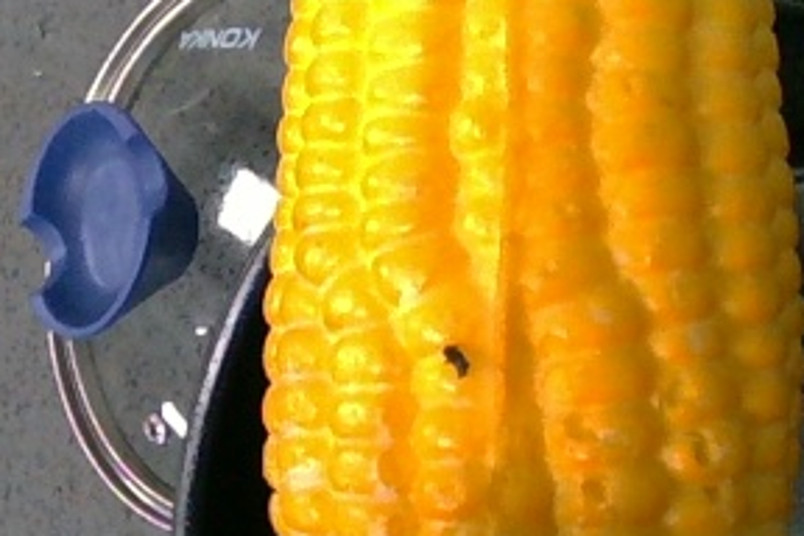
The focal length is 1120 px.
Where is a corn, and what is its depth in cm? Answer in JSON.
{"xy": [531, 414], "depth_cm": 7.7}
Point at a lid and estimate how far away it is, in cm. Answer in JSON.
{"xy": [196, 65], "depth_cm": 34.1}
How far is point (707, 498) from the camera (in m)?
0.08
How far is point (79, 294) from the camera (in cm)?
28.4
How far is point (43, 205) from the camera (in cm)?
29.3
